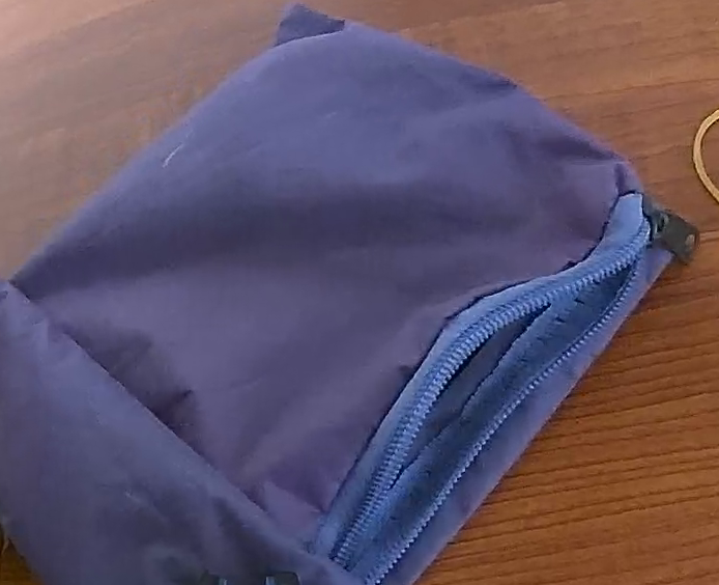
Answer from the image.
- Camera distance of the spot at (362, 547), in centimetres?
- About 14.3cm
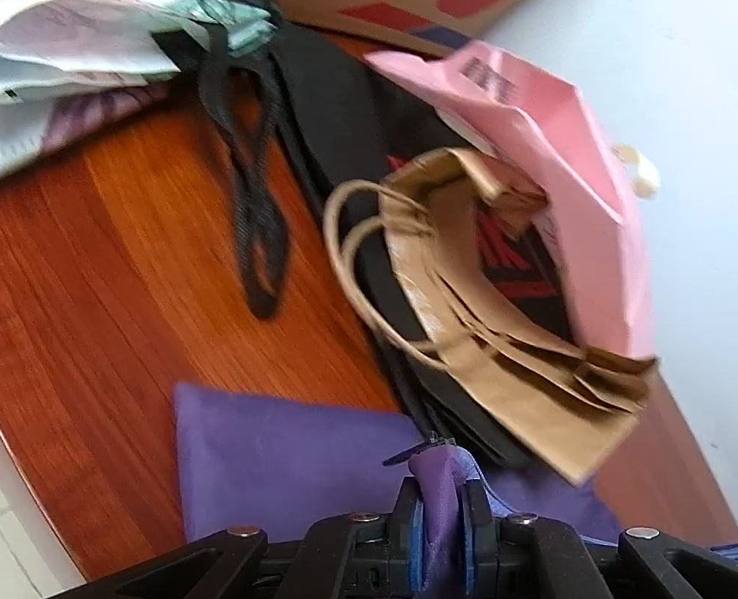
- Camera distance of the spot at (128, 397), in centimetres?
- About 19.8cm
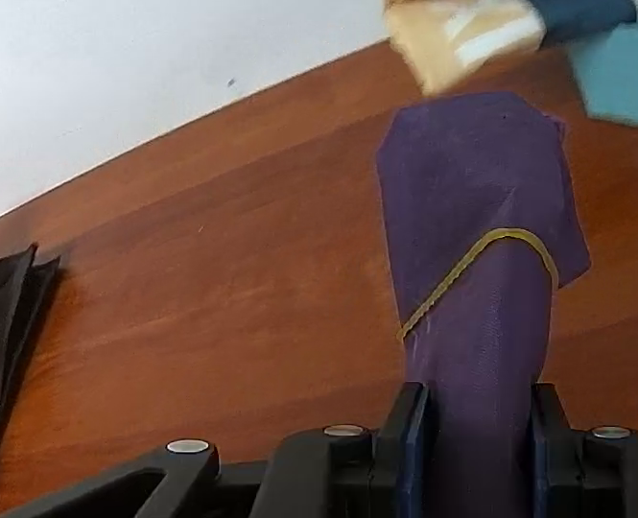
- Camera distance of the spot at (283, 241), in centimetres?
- About 58.2cm
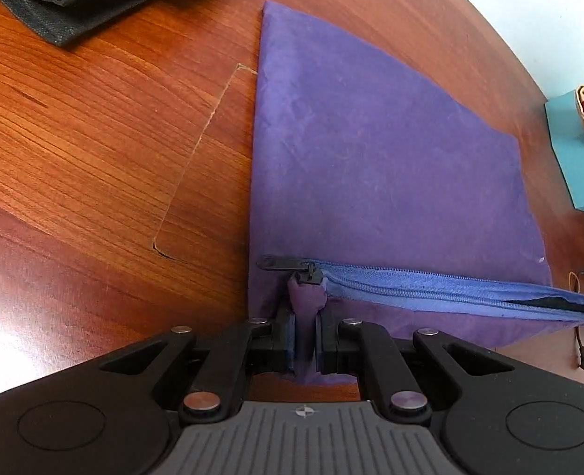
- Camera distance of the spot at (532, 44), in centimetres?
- About 47.4cm
